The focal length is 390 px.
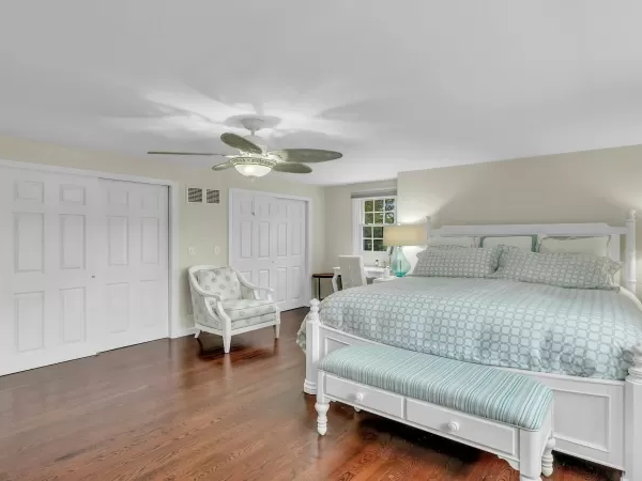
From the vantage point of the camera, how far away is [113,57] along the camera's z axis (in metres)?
1.98

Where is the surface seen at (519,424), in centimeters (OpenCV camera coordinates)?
(87, 80, 163)

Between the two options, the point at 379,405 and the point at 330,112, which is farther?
the point at 330,112

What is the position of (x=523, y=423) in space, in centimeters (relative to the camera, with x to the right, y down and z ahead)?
(88, 79, 161)

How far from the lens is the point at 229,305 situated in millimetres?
4508

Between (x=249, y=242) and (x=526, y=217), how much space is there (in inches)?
141

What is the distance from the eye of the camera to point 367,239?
610 centimetres

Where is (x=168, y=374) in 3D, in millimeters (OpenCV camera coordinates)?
(-1330, 1180, 3480)

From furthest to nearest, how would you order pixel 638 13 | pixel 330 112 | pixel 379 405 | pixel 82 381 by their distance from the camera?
pixel 82 381
pixel 330 112
pixel 379 405
pixel 638 13

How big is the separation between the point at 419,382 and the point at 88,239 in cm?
366

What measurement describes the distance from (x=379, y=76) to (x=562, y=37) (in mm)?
890

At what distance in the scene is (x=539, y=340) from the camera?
196 centimetres

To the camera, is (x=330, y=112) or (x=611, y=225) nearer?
(x=330, y=112)

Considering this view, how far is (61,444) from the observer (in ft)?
7.78

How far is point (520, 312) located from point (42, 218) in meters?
4.14

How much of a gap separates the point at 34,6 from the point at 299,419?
2524 mm

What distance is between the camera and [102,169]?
4147mm

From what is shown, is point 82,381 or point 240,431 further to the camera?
point 82,381

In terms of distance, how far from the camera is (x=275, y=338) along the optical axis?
4641mm

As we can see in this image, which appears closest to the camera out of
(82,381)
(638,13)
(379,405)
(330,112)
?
(638,13)

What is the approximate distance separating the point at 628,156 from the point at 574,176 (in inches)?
18.8

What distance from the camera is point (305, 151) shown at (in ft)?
9.06

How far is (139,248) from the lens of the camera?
4489mm
